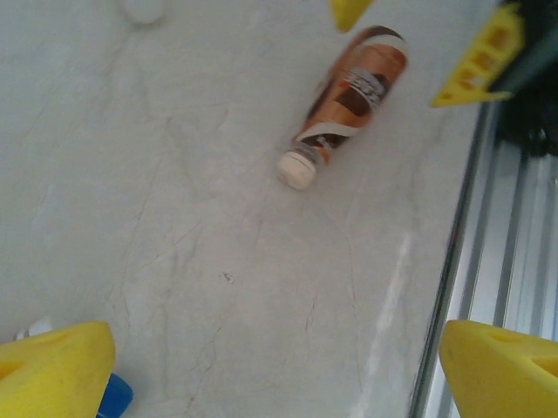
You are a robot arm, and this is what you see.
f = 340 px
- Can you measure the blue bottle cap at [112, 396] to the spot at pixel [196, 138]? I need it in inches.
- Somewhere around 8.4in.
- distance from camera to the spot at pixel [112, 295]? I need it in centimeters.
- About 25.9cm from the camera.
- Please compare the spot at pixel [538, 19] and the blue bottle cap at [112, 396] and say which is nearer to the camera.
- The spot at pixel [538, 19] is closer to the camera.
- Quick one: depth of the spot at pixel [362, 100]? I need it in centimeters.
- I'd estimate 28.7cm.
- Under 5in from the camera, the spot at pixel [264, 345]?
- no
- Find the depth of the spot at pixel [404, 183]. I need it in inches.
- I'd say 12.6in.
